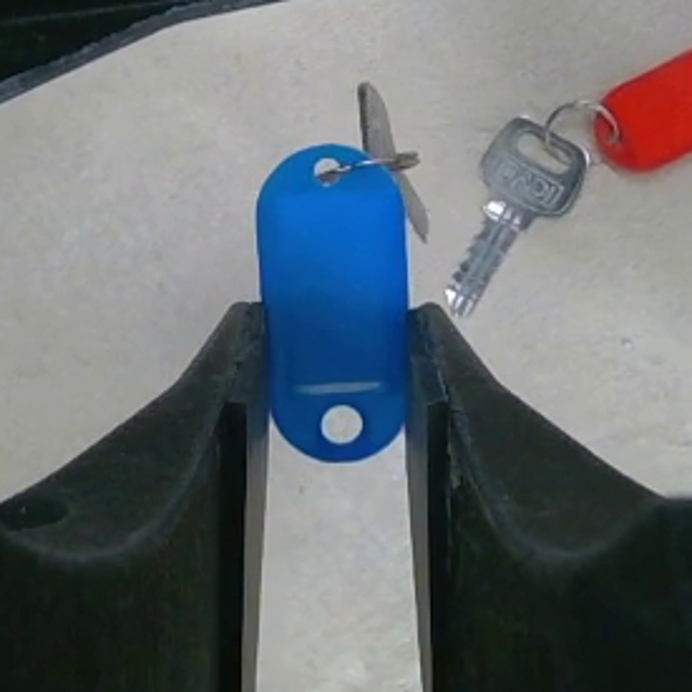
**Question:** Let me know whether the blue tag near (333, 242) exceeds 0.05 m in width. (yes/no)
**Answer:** No.

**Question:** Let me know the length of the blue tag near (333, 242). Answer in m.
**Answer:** 0.048 m.

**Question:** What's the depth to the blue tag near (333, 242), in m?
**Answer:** 0.145 m.

